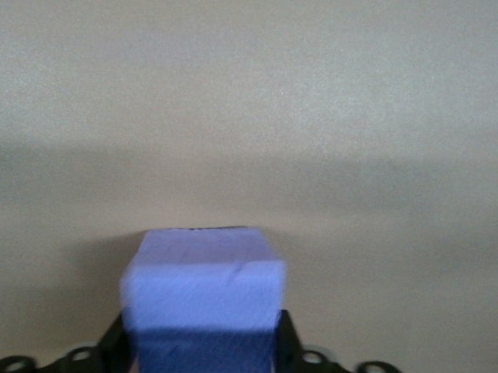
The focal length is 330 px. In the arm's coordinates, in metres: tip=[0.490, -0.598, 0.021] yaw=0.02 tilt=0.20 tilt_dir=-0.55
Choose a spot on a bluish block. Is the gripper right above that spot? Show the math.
Bluish block: at (203, 316)
Where the gripper would land: (206, 334)
Offset right in the image ≈ -0.004 m
Offset up in the image ≈ 0.029 m
Image right, in the arm's axes = (cos(yaw), sin(yaw)) = (cos(0.02), sin(0.02)) = (1.000, 0.020)
Image up, in the arm's axes = (-sin(yaw), cos(yaw)) = (-0.020, 1.000)
Move = offset right × image right + offset up × image up = -0.004 × (1.000, 0.020) + 0.029 × (-0.020, 1.000) = (-0.005, 0.029) m
New position = tip + move = (0.490, -0.598) + (-0.005, 0.029) = (0.485, -0.569) m
Length of the move = √((-0.005)² + 0.029²) = 0.029 m
Lined up (within 0.02 m)? 0.029 ≥ 0.02, so no
